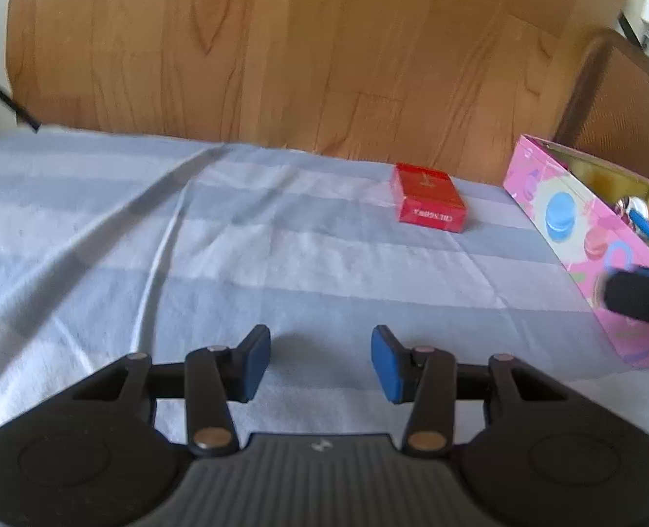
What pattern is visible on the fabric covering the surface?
Broad, pale blue-grey and white stripes

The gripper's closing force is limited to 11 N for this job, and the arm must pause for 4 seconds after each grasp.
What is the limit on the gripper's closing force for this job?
11 N

what is distance of the small red box at pixel <429, 197> to the camera
Give it in centimeters. Round it. Leave out the unit.
28

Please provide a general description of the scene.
A black gripper with two blue-tipped fingers extends over a wrinkled, striped cloth. A small red box lies on the cloth, and an open pink box holding several items stands at the right. A brown wood-grained surface spans the background.

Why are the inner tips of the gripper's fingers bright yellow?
The inner tips of the gripper's fingers are blue, not yellow.

distance from camera to the wooden headboard at pixel <279, 43>, in centimeters? Round it. Leave out the unit.
31

